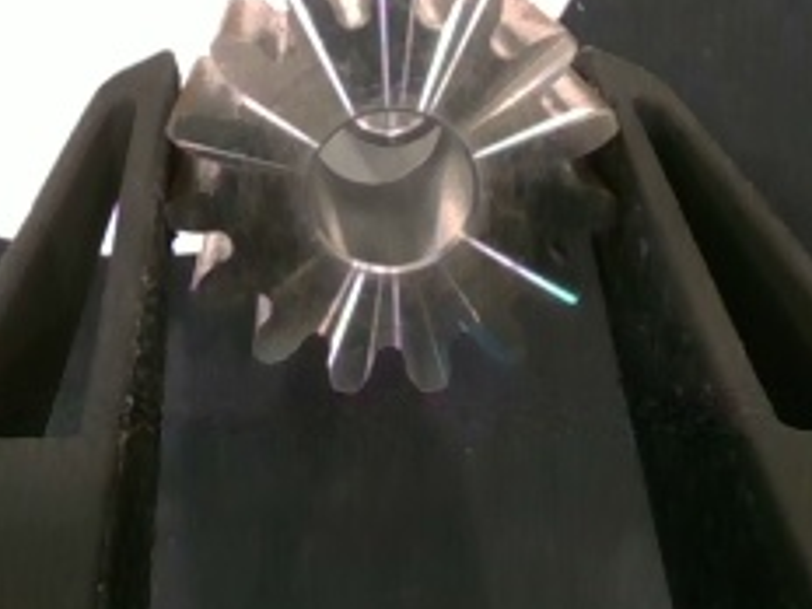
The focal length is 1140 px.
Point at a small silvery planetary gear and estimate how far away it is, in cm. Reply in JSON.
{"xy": [386, 124], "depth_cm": 10.2}
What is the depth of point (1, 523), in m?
0.070
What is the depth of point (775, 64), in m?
0.159
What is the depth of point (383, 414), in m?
0.176
